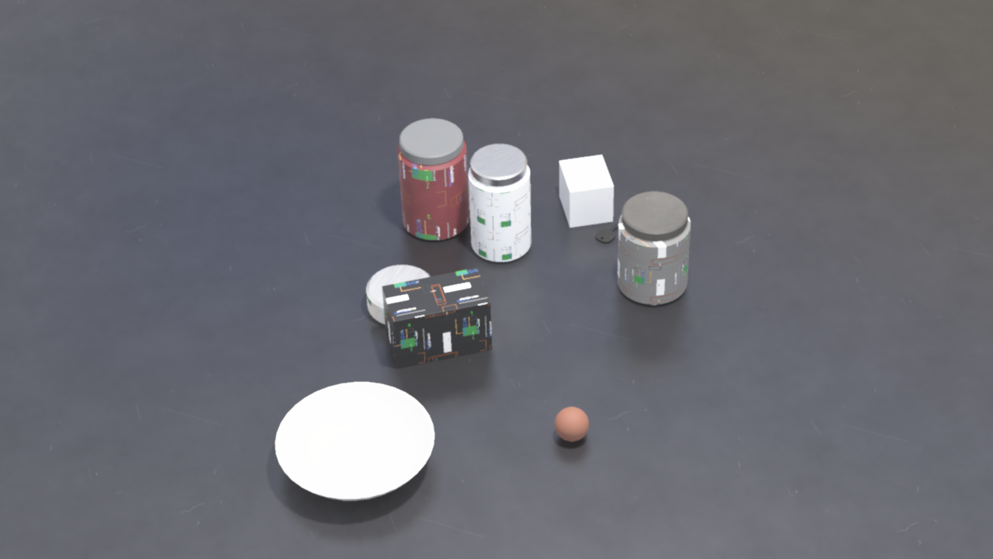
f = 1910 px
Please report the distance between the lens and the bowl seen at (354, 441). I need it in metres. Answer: 2.22 meters
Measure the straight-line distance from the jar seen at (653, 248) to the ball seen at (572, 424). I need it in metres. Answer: 0.26 meters
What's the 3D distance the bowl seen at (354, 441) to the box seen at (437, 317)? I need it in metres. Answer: 0.18 meters
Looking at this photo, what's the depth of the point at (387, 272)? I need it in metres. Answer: 2.40 meters
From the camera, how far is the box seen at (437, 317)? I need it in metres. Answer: 2.28 meters
